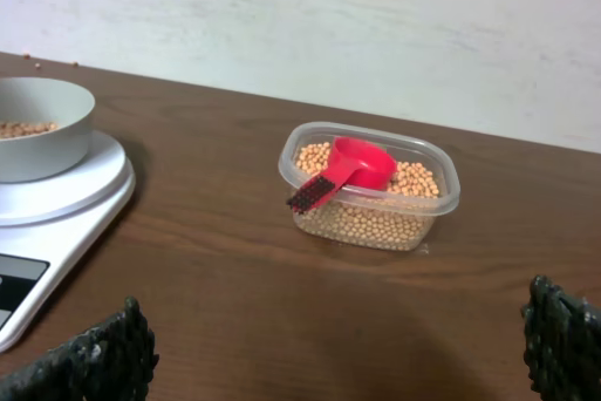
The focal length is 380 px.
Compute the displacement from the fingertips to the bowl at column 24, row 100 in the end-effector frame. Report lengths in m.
The bowl at column 24, row 100 is 0.284 m left, 0.005 m up and 0.280 m forward.
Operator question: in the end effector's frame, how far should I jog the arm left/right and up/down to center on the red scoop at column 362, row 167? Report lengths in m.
The in-plane displacement from the gripper axis to the red scoop at column 362, row 167 amounts to 0.029 m right and 0.044 m down.
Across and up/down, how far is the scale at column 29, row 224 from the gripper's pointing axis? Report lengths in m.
Aligning the claw with the scale at column 29, row 224 in the gripper's frame takes 0.227 m left and 0.069 m down.
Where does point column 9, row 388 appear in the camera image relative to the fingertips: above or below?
In the camera image, point column 9, row 388 is below the fingertips.
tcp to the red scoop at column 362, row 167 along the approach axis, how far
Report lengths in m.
0.235 m more.
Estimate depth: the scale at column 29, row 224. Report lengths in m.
0.287 m or so.
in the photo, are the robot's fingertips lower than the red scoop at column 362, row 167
Yep.
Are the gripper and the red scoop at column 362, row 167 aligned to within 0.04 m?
Nope
